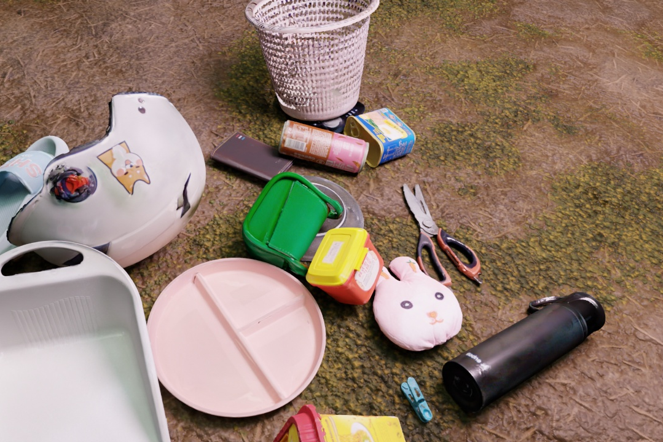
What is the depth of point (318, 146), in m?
0.929
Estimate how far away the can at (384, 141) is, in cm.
100.4
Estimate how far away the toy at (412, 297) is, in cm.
78.3
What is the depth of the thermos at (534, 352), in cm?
75.1
